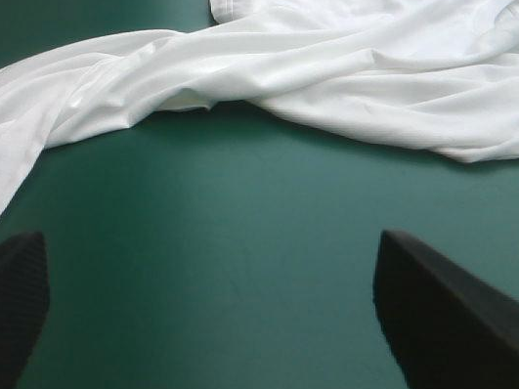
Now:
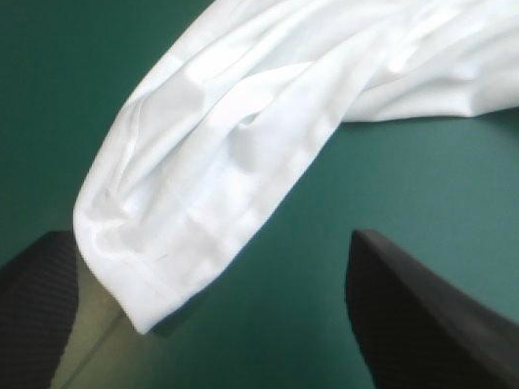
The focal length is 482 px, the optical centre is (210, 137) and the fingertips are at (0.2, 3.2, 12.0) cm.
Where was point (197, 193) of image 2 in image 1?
out of view
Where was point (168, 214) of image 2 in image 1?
out of view
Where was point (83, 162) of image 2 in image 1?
out of view
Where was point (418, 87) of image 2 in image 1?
[90, 114]
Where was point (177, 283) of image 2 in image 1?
out of view
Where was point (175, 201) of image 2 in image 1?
out of view
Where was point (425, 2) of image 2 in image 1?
[85, 73]
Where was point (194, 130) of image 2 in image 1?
out of view
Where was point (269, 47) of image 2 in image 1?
out of view
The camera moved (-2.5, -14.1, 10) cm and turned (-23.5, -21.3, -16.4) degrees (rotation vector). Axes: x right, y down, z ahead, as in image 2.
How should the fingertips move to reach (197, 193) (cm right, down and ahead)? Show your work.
Match in image 1: out of view, so can't triangulate
Estimated depth ≈ 21.9 cm
Right of the camera = (x − centre x) × depth / focal length = (197 − 210) × 21.9 / 482 = -0.6 cm
Down from the camera = (y − centre y) × depth / focal length = (193 − 137) × 21.9 / 482 = 2.5 cm
Offset = (right, down, depth) − fingertips = (-0.6, 2.5, 21.9) − (0.2, 3.2, 12.0) = (-0.8, -0.7, 9.9) cm
Between the fingers? no
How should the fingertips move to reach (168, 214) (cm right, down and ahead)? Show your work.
Match in image 1: out of view, so can't triangulate
Estimated depth ≈ 21.5 cm
Right of the camera = (x − centre x) × depth / focal length = (168 − 210) × 21.5 / 482 = -1.9 cm
Down from the camera = (y − centre y) × depth / focal length = (214 − 137) × 21.5 / 482 = 3.4 cm
Offset = (right, down, depth) − fingertips = (-1.9, 3.4, 21.5) − (0.2, 3.2, 12.0) = (-2.1, 0.2, 9.5) cm
Between the fingers? no
